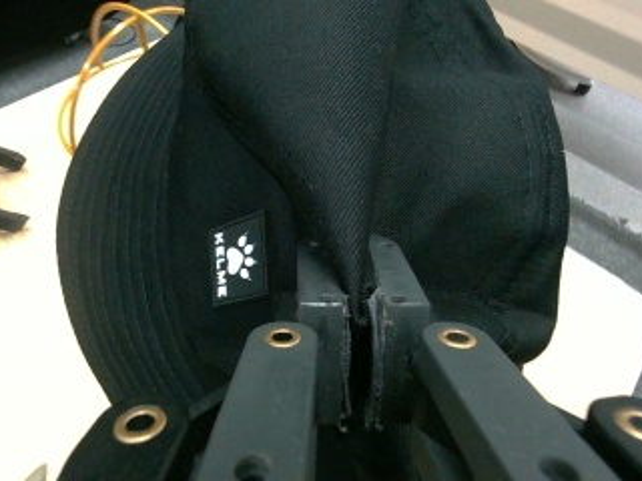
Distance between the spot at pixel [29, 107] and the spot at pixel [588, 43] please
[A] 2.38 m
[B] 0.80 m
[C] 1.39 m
C
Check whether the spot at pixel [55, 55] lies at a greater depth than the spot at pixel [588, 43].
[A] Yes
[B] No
A
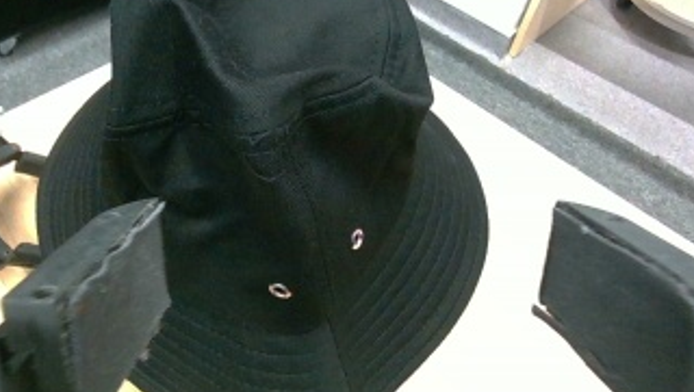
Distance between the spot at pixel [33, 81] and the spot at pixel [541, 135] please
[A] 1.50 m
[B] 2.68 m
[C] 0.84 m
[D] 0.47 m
A
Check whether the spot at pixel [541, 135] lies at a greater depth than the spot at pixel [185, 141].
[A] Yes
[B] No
A
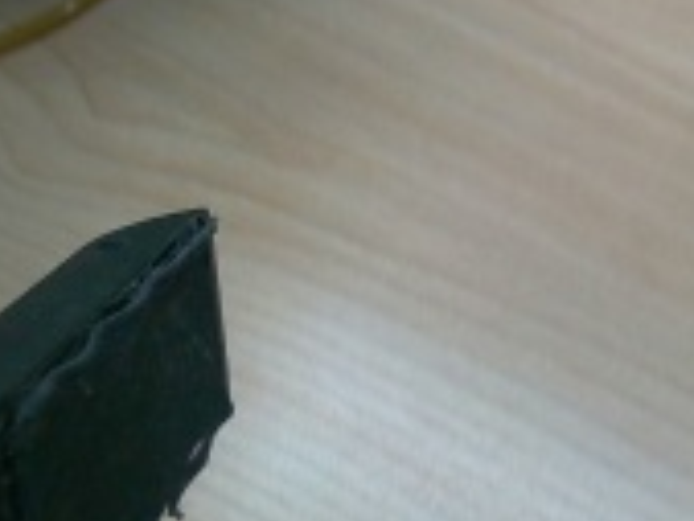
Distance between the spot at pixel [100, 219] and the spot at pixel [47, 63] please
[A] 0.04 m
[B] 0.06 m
B
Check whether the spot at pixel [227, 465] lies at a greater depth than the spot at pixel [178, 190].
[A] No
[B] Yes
A
